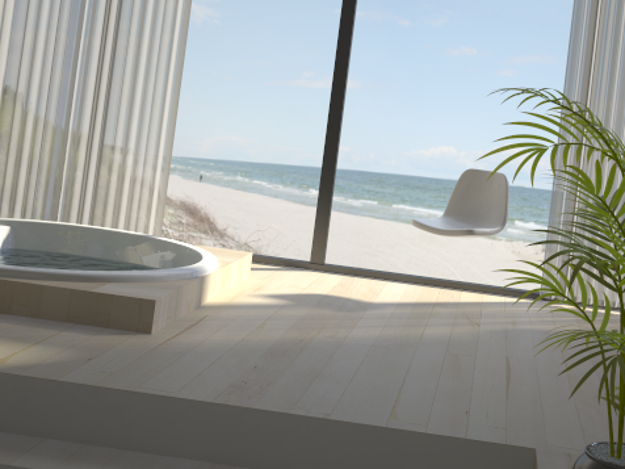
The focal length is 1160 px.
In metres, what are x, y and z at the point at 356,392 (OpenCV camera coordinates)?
(0.15, 0.50, 3.87)

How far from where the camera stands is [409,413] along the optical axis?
3673 mm

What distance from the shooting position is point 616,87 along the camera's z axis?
6.08 meters

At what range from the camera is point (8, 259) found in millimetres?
5642

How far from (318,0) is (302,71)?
1.04 m

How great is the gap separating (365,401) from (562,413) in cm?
66

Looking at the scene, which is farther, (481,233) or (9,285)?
(481,233)

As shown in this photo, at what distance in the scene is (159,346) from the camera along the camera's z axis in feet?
13.9

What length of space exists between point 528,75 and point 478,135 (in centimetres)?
112

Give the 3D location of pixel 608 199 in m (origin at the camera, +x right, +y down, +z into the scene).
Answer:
(1.58, -0.18, 6.14)

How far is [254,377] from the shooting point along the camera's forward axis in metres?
3.92

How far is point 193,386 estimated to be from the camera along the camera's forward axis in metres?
3.72

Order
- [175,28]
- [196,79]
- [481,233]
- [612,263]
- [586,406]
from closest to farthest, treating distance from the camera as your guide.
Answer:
[612,263]
[586,406]
[481,233]
[175,28]
[196,79]

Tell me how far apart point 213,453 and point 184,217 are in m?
13.1

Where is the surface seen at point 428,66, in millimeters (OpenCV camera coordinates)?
(1656, -2393, 16479)

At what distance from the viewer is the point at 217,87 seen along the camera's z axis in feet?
53.7

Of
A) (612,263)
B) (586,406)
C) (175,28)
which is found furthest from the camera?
(175,28)

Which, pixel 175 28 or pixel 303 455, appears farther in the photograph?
pixel 175 28

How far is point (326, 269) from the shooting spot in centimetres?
650

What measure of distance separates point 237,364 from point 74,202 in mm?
2802

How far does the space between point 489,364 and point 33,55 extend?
336 centimetres

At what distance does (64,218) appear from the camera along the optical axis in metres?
6.64

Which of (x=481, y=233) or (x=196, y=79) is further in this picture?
(x=196, y=79)
